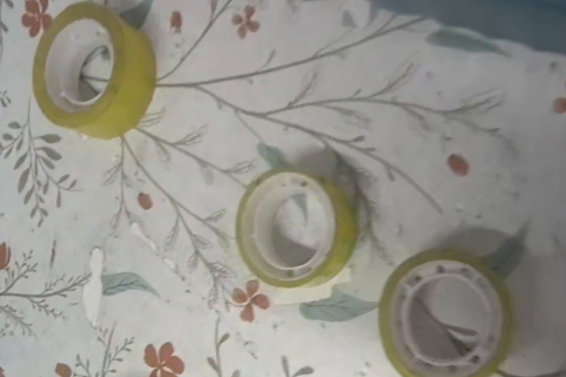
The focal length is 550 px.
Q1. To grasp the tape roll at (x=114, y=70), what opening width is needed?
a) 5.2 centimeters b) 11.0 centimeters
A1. a) 5.2 centimeters

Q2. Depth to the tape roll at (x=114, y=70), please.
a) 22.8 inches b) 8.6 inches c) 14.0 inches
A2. b) 8.6 inches

